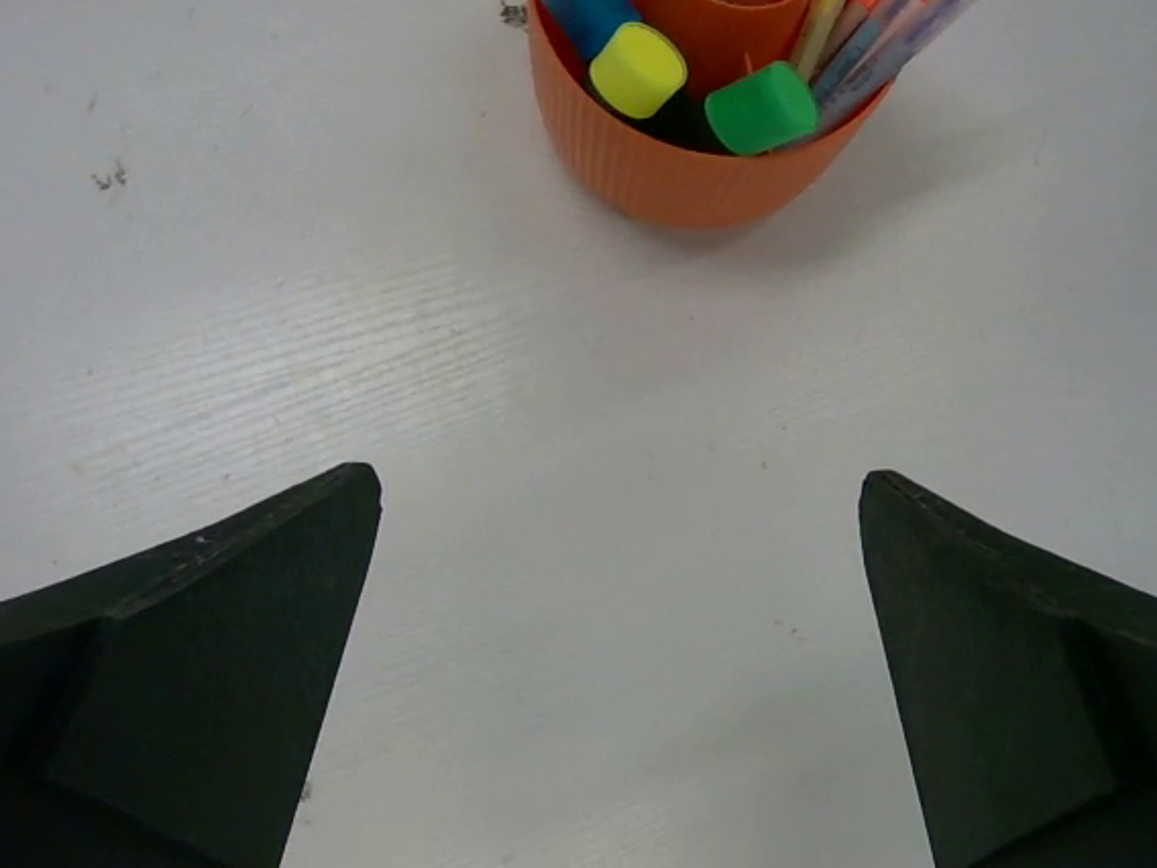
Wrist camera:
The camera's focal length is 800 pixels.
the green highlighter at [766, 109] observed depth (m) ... 0.26
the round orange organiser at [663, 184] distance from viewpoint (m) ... 0.31
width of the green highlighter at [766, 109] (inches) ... 1
